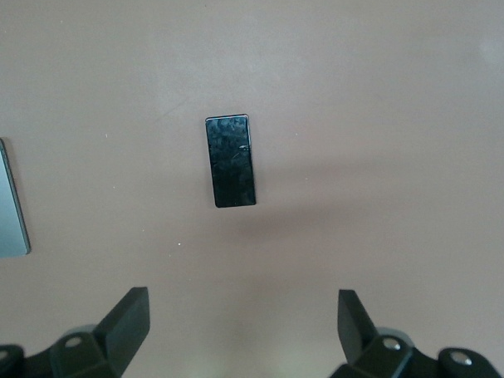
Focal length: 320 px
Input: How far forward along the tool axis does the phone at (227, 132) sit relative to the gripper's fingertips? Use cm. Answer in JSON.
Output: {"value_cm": 39.4}
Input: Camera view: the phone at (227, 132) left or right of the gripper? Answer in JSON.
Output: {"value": "left"}
